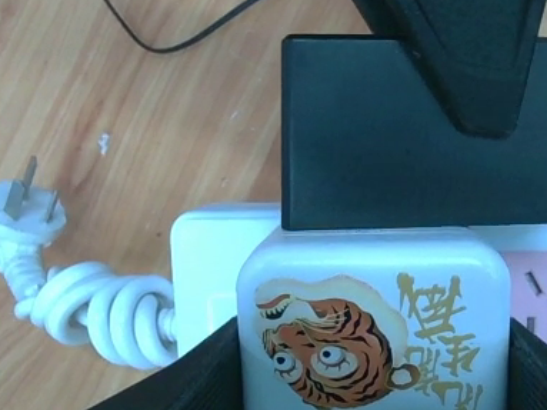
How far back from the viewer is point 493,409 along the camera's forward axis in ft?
0.393

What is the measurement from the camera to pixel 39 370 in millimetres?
299

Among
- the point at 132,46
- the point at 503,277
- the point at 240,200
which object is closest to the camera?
the point at 503,277

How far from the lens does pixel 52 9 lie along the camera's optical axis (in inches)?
13.63

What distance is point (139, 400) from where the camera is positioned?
0.096m

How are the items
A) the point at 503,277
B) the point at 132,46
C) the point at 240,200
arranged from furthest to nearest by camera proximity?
the point at 132,46 → the point at 240,200 → the point at 503,277

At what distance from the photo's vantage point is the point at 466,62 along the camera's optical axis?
0.421ft

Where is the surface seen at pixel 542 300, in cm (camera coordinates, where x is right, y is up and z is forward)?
(8.1, -2.9, 17.6)

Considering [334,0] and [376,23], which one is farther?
[334,0]

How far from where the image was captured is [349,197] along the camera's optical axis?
148 millimetres

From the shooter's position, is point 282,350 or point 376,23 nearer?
point 282,350

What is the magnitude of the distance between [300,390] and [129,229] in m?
0.190

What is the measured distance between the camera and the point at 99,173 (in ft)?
1.027

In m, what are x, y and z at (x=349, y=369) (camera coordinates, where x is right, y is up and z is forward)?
(0.016, -0.034, 0.124)

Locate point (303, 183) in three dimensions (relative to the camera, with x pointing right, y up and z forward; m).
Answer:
(0.008, 0.005, 0.150)

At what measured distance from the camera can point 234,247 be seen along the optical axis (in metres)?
0.188

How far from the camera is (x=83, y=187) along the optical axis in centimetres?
31.4

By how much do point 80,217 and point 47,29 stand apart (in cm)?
10.3

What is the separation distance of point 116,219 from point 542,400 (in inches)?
9.49

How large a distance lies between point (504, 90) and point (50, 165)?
0.248m

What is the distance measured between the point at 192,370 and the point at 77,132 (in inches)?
9.31

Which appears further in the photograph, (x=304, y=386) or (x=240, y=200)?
(x=240, y=200)
